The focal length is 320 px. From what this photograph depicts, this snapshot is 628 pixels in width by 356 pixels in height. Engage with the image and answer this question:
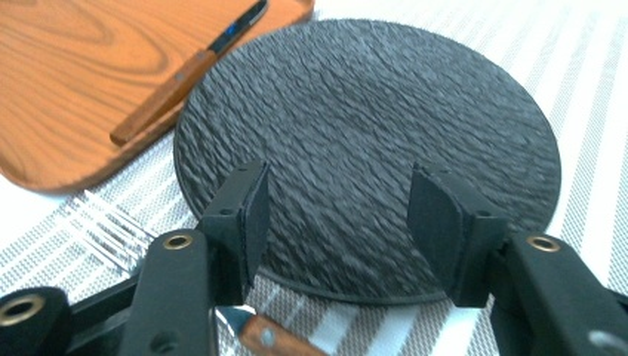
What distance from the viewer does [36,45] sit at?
10.19 inches

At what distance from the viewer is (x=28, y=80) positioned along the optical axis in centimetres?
23.3

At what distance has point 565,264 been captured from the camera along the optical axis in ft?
0.198

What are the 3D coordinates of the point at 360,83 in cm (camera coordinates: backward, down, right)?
(-22.1, -6.4, 3.2)

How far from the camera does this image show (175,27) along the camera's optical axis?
10.85 inches

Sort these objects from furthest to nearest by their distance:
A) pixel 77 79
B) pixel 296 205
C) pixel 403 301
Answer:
1. pixel 77 79
2. pixel 296 205
3. pixel 403 301

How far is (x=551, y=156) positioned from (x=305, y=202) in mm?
134

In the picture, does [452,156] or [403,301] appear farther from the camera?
[452,156]

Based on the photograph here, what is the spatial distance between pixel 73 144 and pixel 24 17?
18.0 centimetres

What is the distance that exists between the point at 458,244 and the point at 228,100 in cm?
16.6

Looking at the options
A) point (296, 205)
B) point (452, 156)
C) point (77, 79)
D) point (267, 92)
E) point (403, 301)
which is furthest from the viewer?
point (77, 79)

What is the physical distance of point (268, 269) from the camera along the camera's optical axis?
133mm

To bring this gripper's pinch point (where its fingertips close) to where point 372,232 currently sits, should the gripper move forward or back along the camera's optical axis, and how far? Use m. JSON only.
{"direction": "forward", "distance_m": 0.041}

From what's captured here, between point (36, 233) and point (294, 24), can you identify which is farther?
point (294, 24)

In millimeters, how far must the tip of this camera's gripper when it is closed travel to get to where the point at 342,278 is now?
41

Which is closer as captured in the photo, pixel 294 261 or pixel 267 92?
pixel 294 261

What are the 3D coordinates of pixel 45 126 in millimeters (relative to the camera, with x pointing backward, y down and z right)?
(-207, -33, -174)

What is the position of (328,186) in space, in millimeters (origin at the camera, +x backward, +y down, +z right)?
(-172, 4, 8)

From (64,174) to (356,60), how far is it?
199mm

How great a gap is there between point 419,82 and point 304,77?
79 millimetres

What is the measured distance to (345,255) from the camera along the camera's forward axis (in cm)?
14.3

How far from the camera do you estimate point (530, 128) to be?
0.184 meters

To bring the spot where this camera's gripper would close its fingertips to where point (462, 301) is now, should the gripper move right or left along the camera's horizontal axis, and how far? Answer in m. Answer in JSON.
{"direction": "right", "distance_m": 0.027}

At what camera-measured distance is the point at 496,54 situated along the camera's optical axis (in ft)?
0.842

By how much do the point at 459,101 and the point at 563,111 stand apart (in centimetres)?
8.0

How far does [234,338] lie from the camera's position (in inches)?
5.32

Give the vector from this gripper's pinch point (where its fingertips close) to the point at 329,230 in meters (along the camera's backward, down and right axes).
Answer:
(-0.041, 0.019, -0.001)
